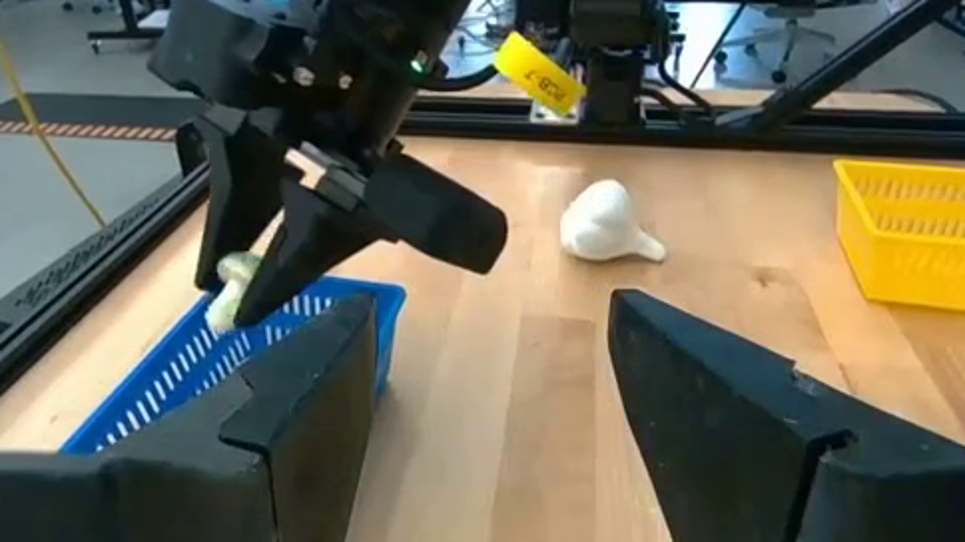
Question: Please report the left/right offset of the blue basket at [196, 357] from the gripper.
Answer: Left 143 mm

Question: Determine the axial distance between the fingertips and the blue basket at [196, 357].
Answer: 209 mm

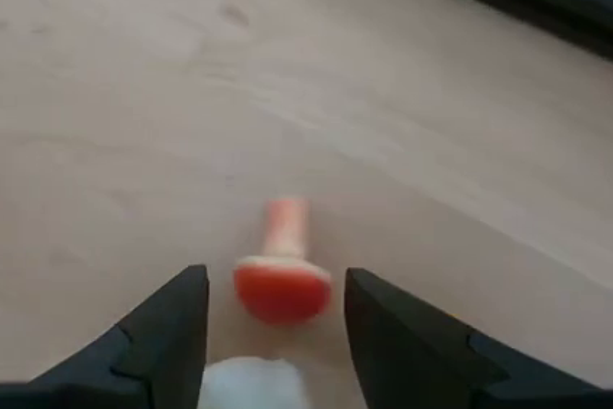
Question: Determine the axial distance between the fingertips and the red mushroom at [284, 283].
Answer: 14 mm

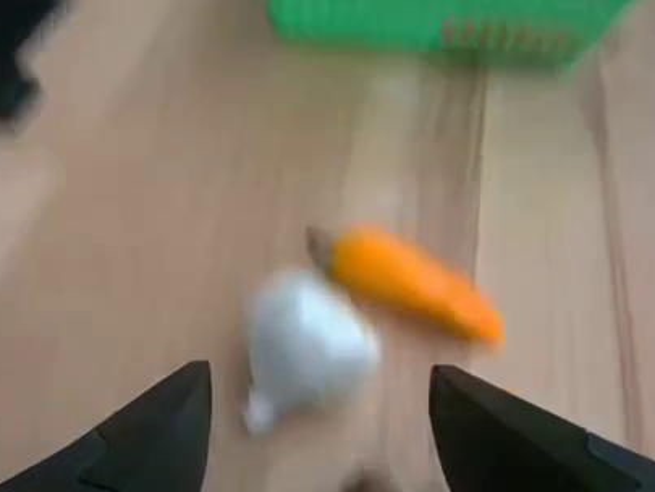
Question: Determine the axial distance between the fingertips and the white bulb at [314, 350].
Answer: 12 mm

